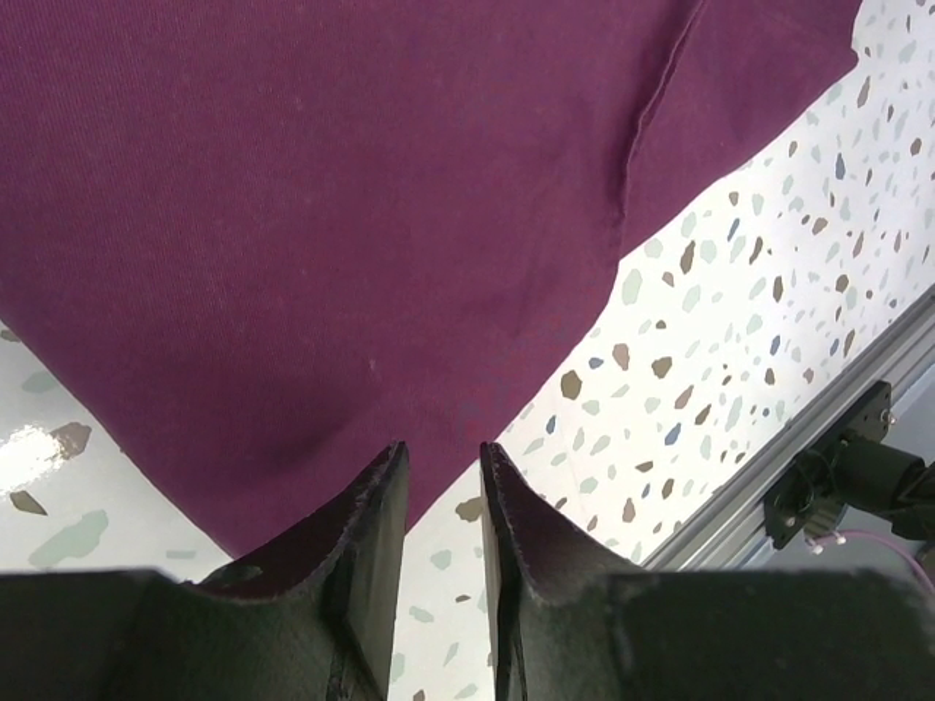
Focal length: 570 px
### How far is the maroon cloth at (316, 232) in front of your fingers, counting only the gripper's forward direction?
6.3cm

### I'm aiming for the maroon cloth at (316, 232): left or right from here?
left

